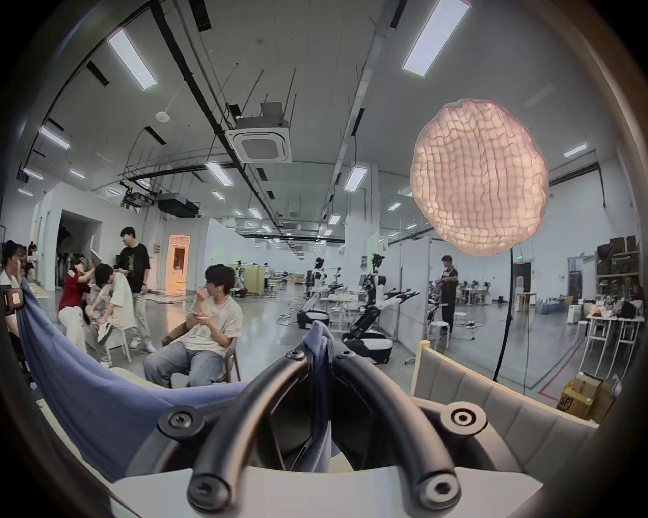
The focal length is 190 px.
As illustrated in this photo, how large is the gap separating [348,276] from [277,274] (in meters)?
3.212

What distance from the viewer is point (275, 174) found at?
6.941 m

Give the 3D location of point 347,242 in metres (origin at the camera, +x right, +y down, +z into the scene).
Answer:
(0.746, -0.525, 6.042)

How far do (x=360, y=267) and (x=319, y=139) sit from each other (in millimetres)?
4115

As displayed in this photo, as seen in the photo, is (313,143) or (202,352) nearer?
(202,352)

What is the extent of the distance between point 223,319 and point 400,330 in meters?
2.893

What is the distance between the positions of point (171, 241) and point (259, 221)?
3776mm

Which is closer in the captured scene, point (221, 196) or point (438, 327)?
point (438, 327)

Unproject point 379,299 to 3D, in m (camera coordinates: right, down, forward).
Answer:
(0.720, 0.527, 2.419)

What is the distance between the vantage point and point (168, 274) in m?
5.668

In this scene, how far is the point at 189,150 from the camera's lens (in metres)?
4.782

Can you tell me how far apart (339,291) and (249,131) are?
146.03 inches

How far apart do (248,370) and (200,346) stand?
116.8 cm

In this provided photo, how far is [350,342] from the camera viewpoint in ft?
7.880

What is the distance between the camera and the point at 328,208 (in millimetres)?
7554

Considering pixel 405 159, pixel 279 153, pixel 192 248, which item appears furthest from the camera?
pixel 192 248

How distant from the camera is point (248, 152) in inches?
115.68

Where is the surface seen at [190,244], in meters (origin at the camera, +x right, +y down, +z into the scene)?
(-5.049, -0.559, 6.089)

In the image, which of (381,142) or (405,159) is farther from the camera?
(405,159)

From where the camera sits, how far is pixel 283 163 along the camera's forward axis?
630.6 centimetres

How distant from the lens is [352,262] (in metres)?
5.851

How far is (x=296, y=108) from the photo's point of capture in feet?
12.552

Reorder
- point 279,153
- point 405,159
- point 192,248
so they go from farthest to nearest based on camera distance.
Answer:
point 192,248 → point 405,159 → point 279,153
